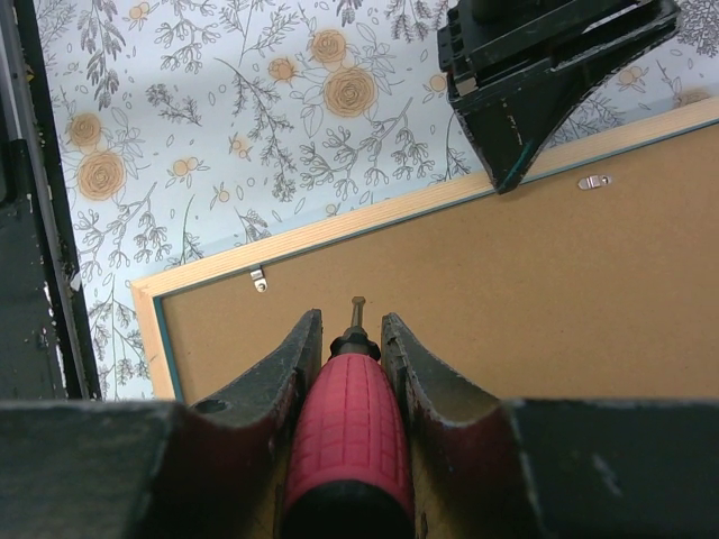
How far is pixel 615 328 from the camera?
0.279 metres

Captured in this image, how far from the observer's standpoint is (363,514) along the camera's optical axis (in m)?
0.074

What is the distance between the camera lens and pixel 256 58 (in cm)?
33.7

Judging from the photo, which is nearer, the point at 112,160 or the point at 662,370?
the point at 662,370

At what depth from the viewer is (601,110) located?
0.306 m

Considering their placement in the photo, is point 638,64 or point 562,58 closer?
point 562,58

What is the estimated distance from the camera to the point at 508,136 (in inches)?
9.67

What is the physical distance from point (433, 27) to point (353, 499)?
338mm

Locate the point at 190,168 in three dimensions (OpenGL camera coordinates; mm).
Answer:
(-127, 77, -332)

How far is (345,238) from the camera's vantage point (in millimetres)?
304

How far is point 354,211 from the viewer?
0.296 metres

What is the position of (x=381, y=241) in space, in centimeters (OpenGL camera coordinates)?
(1.6, 2.0, -30.1)

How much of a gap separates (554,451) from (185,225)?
1.087 ft

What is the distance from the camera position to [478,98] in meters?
0.216

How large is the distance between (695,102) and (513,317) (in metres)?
0.185

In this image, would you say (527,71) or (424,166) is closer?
(527,71)

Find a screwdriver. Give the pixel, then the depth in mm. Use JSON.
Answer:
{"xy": [342, 438], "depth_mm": 84}
